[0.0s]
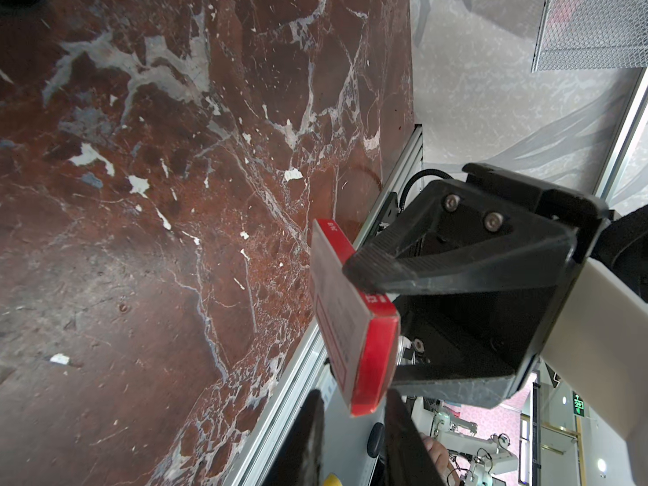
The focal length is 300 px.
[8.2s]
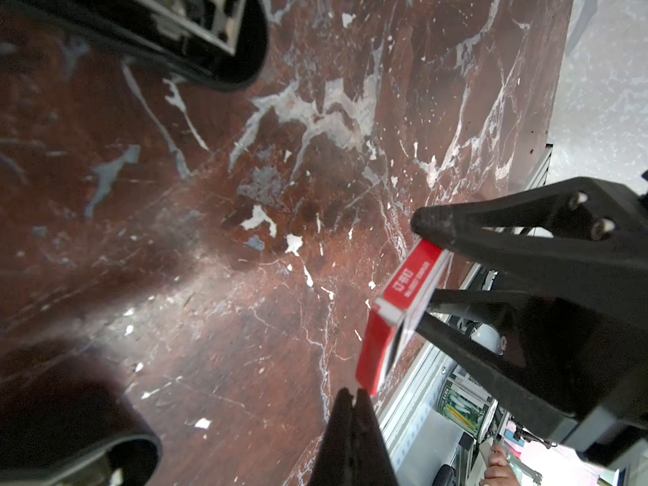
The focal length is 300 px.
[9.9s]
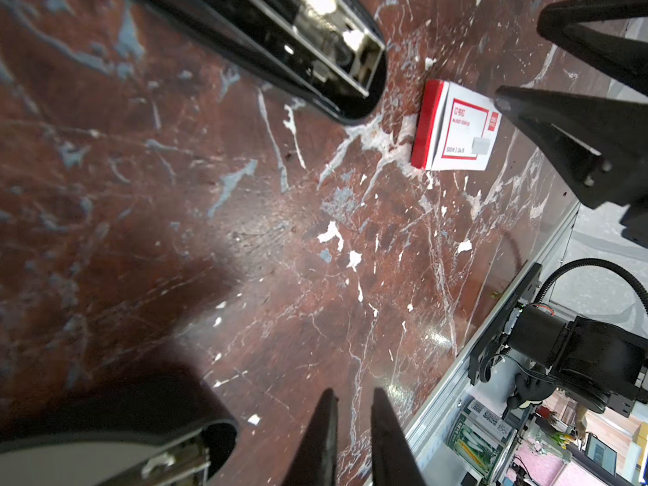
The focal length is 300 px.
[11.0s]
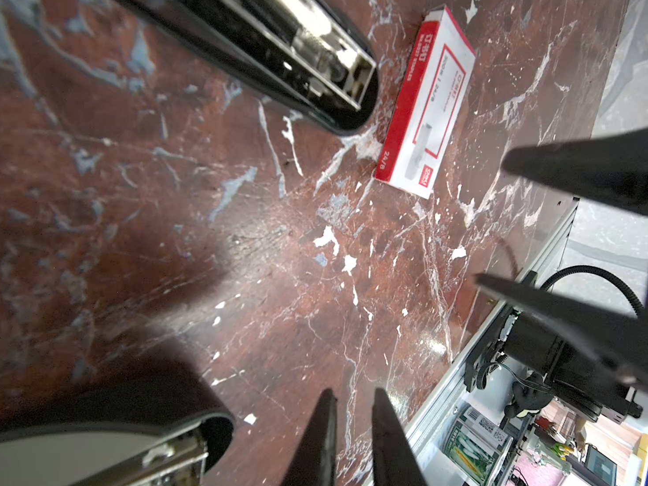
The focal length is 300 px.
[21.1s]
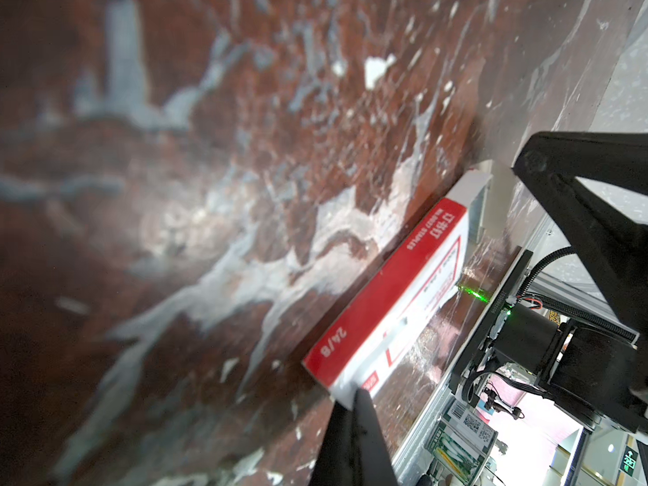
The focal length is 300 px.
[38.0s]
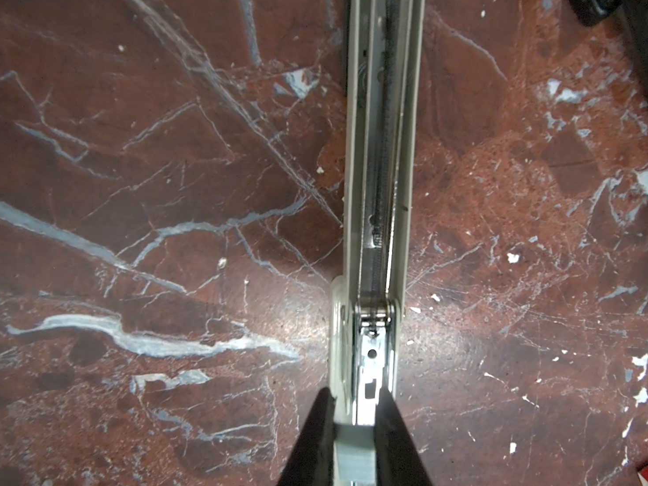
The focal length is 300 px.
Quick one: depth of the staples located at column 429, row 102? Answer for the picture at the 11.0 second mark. roughly 5.4 in
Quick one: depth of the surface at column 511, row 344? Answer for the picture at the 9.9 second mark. roughly 15.1 in
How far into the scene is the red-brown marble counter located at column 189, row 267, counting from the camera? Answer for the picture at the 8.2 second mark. roughly 4.4 in
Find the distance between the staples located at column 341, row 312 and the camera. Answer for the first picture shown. roughly 4.0 in
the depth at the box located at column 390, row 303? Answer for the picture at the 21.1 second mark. roughly 3.3 in
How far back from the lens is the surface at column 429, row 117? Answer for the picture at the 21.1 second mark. roughly 3.0 in
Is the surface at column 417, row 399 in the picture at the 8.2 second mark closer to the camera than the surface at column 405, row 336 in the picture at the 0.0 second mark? nope
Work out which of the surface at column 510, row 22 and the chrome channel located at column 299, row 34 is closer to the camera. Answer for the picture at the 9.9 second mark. the chrome channel located at column 299, row 34
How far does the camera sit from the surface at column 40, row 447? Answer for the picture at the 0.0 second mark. roughly 5.9 in
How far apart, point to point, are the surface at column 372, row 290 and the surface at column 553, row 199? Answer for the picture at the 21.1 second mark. roughly 3.4 in
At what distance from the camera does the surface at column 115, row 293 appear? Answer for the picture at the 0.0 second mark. roughly 6.5 in
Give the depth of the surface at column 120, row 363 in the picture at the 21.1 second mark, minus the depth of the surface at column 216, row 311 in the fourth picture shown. -2.7 in
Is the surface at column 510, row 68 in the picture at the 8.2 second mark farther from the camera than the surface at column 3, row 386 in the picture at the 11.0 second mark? yep
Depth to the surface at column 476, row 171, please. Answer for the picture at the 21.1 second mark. roughly 4.2 in
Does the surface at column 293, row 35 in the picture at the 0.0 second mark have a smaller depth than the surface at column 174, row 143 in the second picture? nope
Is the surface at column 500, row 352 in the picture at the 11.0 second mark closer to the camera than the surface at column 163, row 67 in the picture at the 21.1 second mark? nope
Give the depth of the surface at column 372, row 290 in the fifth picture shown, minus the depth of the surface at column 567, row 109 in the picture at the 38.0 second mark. -1.3 in
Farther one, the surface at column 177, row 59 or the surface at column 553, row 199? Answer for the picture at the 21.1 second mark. the surface at column 553, row 199
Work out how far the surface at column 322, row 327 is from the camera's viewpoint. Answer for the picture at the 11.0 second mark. roughly 6.2 in
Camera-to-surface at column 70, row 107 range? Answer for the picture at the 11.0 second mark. roughly 2.9 in
